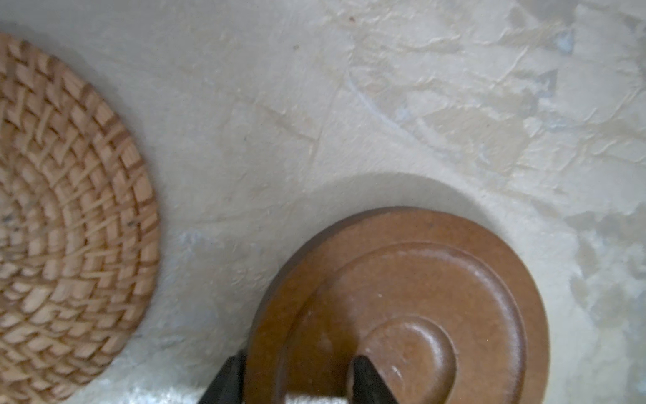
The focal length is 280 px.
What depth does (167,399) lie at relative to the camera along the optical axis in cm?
8.8

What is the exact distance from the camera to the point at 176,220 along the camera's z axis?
0.086 meters

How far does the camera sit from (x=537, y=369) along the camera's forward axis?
4.17 inches

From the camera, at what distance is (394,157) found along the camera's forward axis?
0.332 feet

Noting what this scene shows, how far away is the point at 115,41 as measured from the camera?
7.9 centimetres

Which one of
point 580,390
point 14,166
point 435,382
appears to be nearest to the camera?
point 14,166

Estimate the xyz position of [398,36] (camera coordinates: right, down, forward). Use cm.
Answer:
(2.5, -5.2, 9.9)

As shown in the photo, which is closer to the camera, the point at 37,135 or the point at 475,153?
the point at 37,135

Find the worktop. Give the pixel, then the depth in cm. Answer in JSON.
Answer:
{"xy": [346, 100], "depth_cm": 9.6}

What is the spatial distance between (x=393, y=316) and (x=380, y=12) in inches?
3.73

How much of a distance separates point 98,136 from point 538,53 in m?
0.151

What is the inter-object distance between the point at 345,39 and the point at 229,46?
37 millimetres

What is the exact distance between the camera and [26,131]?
0.072 meters

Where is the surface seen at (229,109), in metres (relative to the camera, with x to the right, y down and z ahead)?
(-0.030, -0.027, 0.088)

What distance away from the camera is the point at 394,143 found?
0.101 m

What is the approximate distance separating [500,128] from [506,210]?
29 millimetres

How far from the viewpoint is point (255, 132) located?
0.090 metres

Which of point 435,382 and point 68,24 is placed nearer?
point 68,24

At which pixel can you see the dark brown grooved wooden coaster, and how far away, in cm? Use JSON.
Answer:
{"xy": [455, 283], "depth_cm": 9.8}
